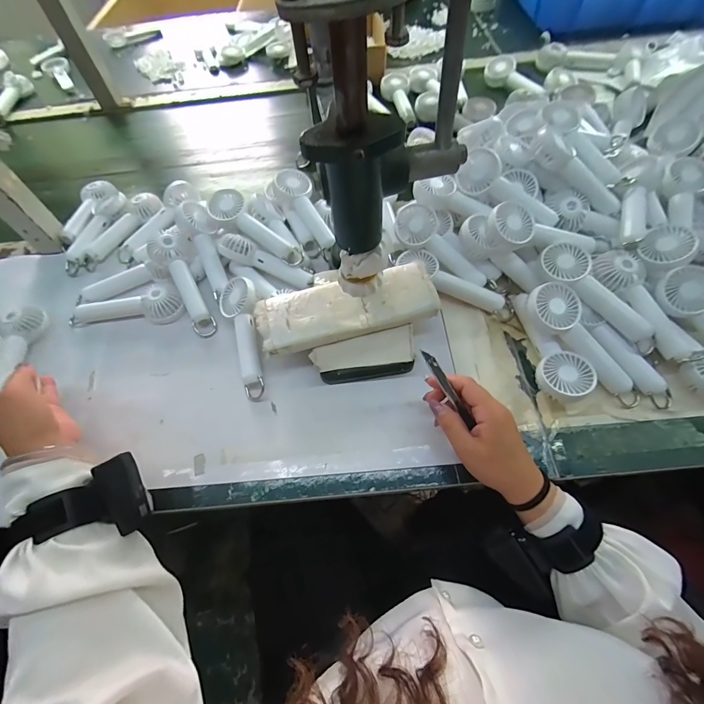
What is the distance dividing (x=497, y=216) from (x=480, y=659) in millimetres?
432

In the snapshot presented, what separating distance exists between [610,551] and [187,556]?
0.994 metres

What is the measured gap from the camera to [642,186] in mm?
466

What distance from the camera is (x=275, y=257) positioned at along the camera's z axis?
1.679 feet

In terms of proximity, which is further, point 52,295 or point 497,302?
point 52,295

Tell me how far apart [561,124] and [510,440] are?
448mm

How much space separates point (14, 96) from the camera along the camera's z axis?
32.72 inches

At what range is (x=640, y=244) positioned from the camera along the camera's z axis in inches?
17.66

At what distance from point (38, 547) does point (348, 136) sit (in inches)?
15.75

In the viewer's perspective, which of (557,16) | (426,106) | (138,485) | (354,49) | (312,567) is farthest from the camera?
(557,16)

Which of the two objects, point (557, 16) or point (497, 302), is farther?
point (557, 16)

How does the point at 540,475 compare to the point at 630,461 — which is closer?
the point at 540,475

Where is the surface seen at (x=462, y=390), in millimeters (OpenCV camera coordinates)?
(111, 39, 364)

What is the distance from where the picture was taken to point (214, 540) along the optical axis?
98.6 centimetres

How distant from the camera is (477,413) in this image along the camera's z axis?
1.163ft

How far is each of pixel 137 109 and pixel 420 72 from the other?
614 mm

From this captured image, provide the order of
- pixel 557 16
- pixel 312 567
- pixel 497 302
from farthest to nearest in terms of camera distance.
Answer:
pixel 557 16 → pixel 312 567 → pixel 497 302

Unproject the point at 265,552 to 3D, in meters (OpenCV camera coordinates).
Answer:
(-0.126, 0.291, 0.515)

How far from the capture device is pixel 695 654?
8.48 inches

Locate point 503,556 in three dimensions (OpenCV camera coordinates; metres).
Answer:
(0.147, 0.199, 0.348)

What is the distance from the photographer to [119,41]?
967mm

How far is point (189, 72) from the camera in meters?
0.870

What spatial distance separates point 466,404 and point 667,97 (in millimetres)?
731
